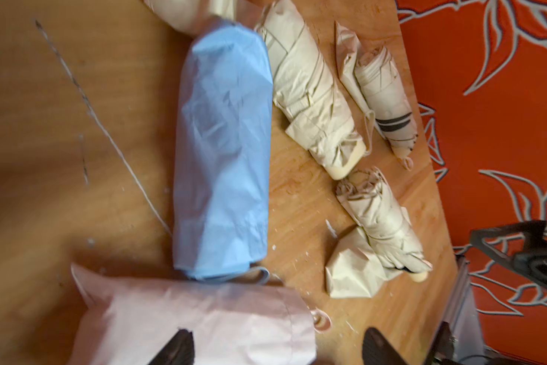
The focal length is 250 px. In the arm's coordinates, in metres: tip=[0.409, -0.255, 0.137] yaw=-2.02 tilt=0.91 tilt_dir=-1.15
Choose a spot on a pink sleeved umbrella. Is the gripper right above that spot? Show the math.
Pink sleeved umbrella: pixel (226, 330)
Spot straight below the gripper: (196, 304)
Offset right in the picture: about 0.019 m
Offset up in the picture: about -0.017 m
Picture right, in the arm's axes = (cos(yaw), sin(yaw)) = (cos(-2.02), sin(-2.02)) = (-0.434, -0.901)
Picture up, in the arm's axes = (-sin(yaw), cos(yaw)) = (0.901, -0.434)
Move = offset right * picture right + offset up * picture up = 0.019 * (-0.434, -0.901) + (-0.017) * (0.901, -0.434) = (-0.024, -0.010) m
Target = tip + move = (0.409, -0.255) + (-0.024, -0.010) = (0.385, -0.265) m
Distance to move = sqrt((-0.024)^2 + (-0.010)^2) = 0.026 m
Lined up (within 0.02 m)? 0.026 >= 0.02, so no
